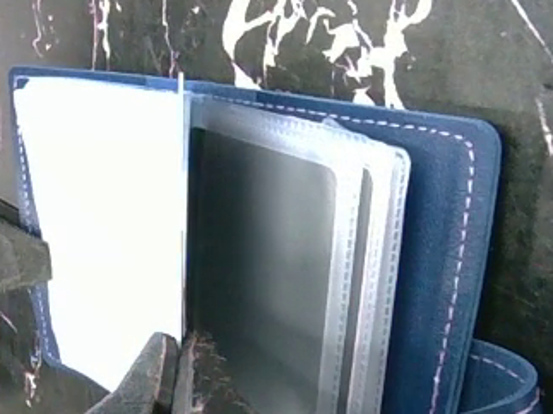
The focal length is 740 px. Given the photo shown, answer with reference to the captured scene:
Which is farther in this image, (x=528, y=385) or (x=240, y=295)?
(x=240, y=295)

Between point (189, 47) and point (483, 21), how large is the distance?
0.08 m

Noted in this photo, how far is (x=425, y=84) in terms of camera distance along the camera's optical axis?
0.14 metres

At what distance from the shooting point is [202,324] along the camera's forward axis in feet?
0.61

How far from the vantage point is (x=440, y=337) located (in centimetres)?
14.1

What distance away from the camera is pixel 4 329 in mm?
295

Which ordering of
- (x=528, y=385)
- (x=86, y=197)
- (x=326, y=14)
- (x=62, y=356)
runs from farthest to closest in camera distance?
1. (x=62, y=356)
2. (x=86, y=197)
3. (x=326, y=14)
4. (x=528, y=385)

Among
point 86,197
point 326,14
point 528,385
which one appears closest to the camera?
point 528,385

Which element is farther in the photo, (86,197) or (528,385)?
(86,197)

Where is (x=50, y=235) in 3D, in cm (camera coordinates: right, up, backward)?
(-7.0, -0.9, -22.6)

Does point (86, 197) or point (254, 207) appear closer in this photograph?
point (254, 207)

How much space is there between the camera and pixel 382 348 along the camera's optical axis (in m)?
0.15

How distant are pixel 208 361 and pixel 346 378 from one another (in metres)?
0.04

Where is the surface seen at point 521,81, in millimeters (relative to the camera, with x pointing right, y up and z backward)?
(41, 21, -131)

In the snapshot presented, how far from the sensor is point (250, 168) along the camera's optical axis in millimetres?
165

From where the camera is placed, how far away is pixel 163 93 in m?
0.18

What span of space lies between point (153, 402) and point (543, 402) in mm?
75

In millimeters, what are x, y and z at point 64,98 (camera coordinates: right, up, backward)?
(-60, 31, -208)

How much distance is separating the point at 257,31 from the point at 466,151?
2.41 inches

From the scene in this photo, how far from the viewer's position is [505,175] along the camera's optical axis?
13.5 cm

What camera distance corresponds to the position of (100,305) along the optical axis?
21.5 cm

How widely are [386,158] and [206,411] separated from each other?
0.06 metres

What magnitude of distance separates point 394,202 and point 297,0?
52 mm
